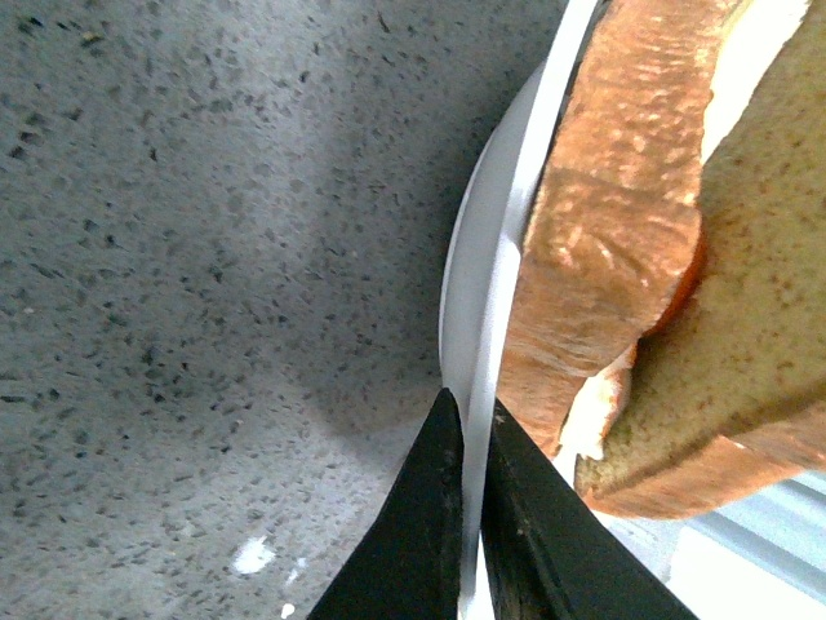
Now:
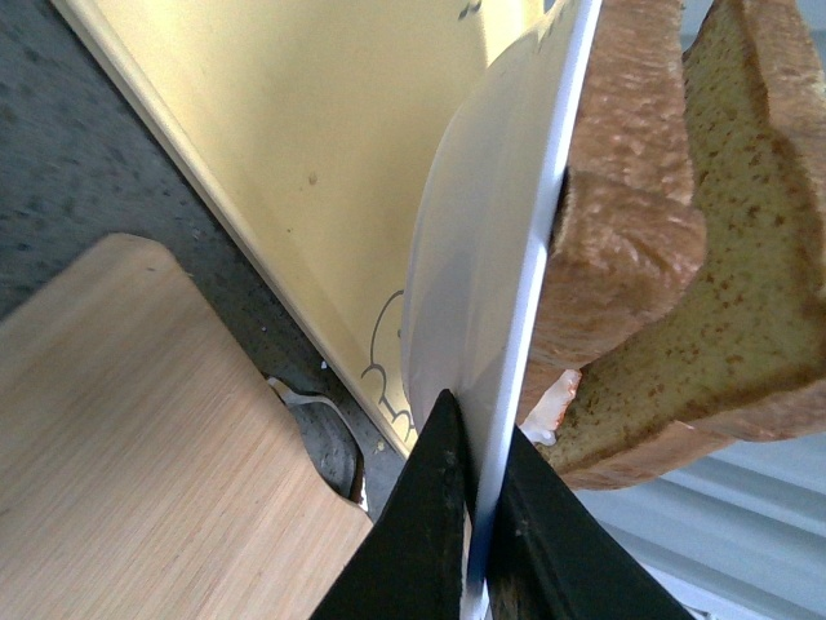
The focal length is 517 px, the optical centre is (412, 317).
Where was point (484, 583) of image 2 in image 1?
moved
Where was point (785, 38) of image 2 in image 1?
out of view
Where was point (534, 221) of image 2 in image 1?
moved
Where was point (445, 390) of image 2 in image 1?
on the gripper
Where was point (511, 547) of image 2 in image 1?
on the gripper
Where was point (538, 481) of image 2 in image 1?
on the gripper
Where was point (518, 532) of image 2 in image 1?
on the gripper
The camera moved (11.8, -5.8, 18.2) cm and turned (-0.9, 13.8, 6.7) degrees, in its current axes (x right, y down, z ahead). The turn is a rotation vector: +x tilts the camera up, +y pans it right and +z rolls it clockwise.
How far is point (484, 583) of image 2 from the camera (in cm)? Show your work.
Same point in image 1: it moved, so can't triangulate
Estimated depth ≈ 7.8 cm
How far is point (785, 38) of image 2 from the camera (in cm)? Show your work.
Same point in image 1: out of view, so can't triangulate
Estimated depth ≈ 10.5 cm
